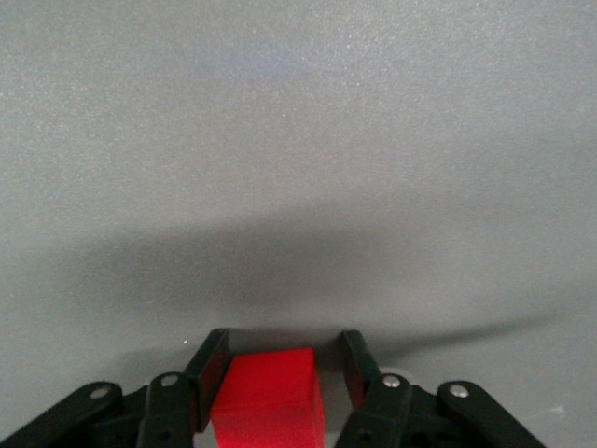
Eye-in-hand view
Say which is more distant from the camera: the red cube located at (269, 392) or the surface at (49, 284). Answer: The surface at (49, 284).
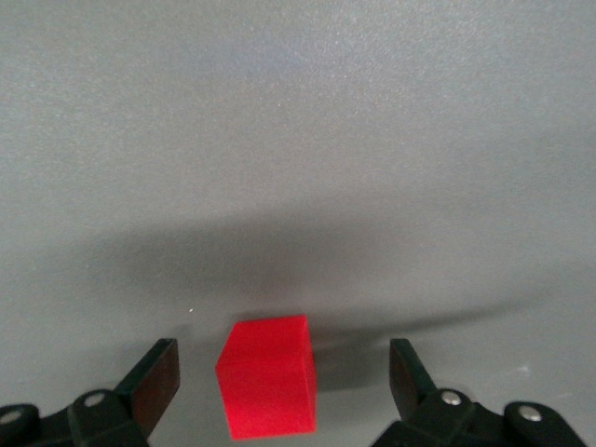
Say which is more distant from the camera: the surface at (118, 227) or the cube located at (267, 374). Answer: The surface at (118, 227).
